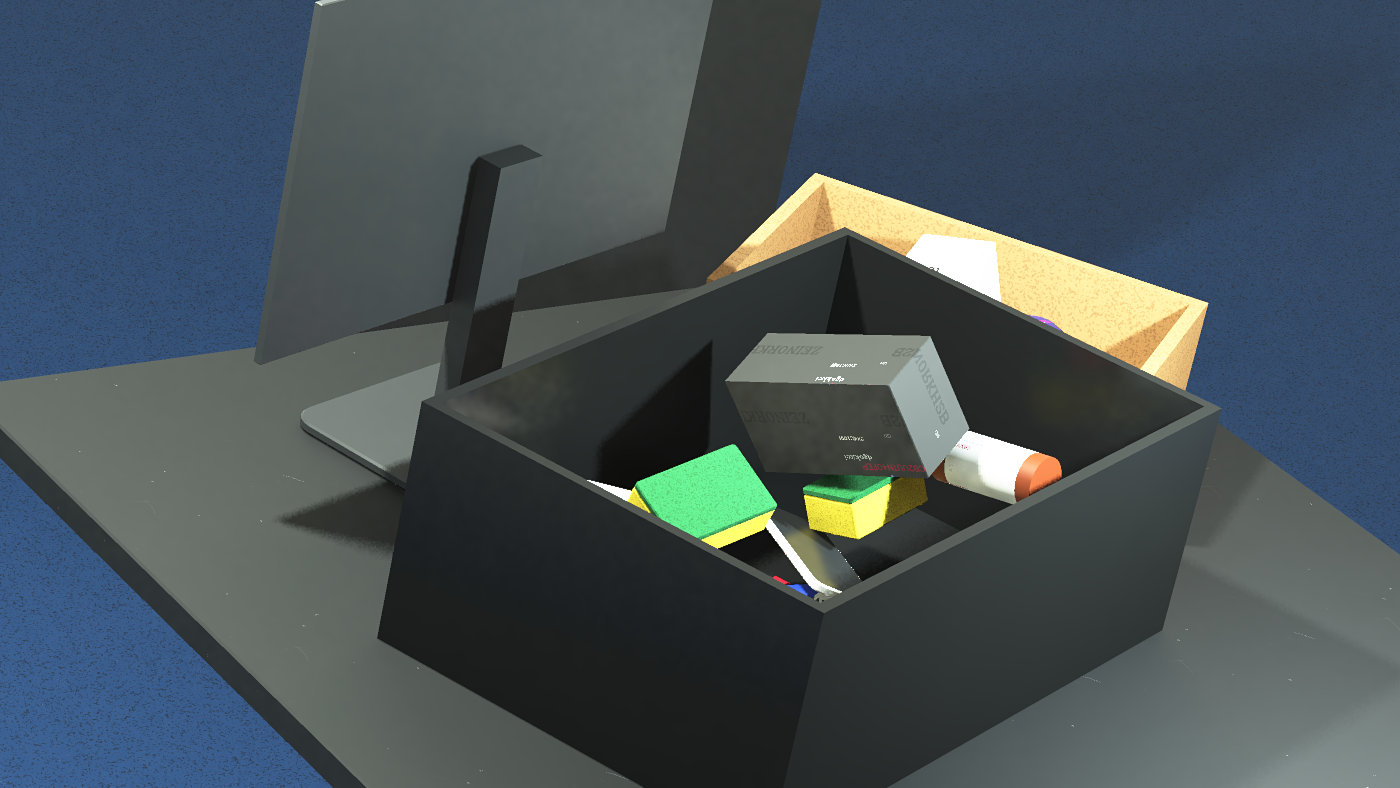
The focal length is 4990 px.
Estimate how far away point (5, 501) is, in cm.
583.0
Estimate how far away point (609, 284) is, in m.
5.811
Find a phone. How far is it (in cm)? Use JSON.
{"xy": [812, 554], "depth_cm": 418.6}
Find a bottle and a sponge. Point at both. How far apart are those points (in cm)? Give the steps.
Bottle: pixel (997, 468), depth ≈ 417.3 cm
Sponge: pixel (860, 502), depth ≈ 420.8 cm
Difference across the image ≈ 11.7 cm
Depth difference = 420.8 - 417.3 = 3.5 cm
Distance = √(difference across the image² + depth difference²) = √(11.7² + 3.5²) = 12.2 cm
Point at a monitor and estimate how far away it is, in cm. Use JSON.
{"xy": [464, 177], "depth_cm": 426.5}
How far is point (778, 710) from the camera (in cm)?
383.6
